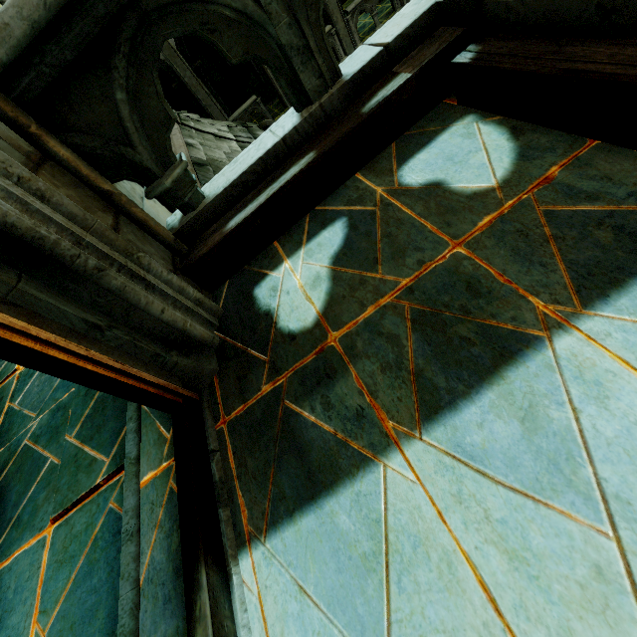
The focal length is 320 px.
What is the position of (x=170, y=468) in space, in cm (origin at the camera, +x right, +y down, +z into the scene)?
(-65, 66, 141)

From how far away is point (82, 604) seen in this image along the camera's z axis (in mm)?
1481

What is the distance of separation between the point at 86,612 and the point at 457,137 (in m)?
2.80

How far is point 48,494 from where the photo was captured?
206 cm

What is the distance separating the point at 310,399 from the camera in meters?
1.22

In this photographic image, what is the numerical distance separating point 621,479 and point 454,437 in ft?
1.15

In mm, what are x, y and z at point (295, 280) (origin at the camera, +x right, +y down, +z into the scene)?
(-119, -195, 1617)

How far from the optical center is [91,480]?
6.09 ft

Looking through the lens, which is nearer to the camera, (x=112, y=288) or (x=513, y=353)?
(x=513, y=353)

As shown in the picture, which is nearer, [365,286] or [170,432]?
[365,286]

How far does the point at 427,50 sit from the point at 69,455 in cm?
321

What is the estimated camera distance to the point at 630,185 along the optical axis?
1010 millimetres

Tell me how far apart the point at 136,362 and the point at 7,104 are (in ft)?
3.74

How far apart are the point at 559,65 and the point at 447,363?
1.15 m

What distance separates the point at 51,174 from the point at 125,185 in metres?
0.50

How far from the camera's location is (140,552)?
1.26 metres

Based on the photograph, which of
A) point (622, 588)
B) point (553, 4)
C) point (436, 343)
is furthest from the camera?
point (553, 4)

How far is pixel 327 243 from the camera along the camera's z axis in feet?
5.35

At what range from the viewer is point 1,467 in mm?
2568

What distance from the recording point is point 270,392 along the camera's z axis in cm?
133

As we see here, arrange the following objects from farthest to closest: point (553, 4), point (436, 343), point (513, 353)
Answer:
point (553, 4)
point (436, 343)
point (513, 353)

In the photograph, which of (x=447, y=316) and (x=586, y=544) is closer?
(x=586, y=544)

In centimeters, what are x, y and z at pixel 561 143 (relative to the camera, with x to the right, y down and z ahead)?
(93, -67, 122)
